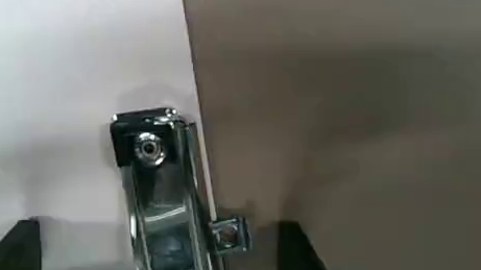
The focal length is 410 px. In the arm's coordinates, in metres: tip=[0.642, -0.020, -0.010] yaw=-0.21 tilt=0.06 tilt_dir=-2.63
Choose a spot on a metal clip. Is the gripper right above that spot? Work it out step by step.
Metal clip: at (171, 225)
Going straight down, the gripper lands at: (161, 227)
Error right in the picture ≈ 0.006 m
Error up in the picture ≈ 0.012 m
Picture right, in the arm's axes = (cos(yaw), sin(yaw)) = (cos(-0.21), sin(-0.21)) = (0.978, -0.208)
Picture up, in the arm's axes = (-sin(yaw), cos(yaw)) = (0.208, 0.978)
Move = error right × picture right + error up × picture up = 0.006 × (0.978, -0.208) + 0.012 × (0.208, 0.978) = (0.008, 0.010) m
Goal = tip + move = (0.642, -0.020) + (0.008, 0.010) = (0.650, -0.010) m
Length of the move = √(0.008² + 0.010²) = 0.013 m
Lined up (within 0.02 m)? 0.013 < 0.02, so yes
